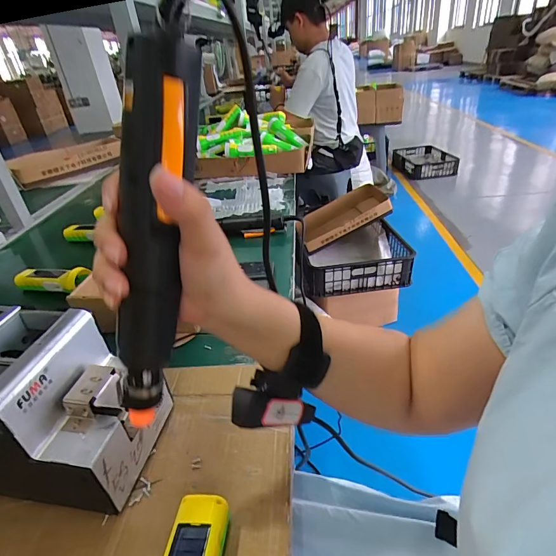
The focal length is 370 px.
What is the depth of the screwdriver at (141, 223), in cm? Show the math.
Opposite edges: (166, 27), (146, 417)
Physical size parallel to the image plane ≈ 23.3 cm
Apparent size = √((166 − 146)² + (417 − 27)²) = 391 px
Depth = focal length × physical size / apparent size = 370 × 23.3 / 391 = 22.0 cm
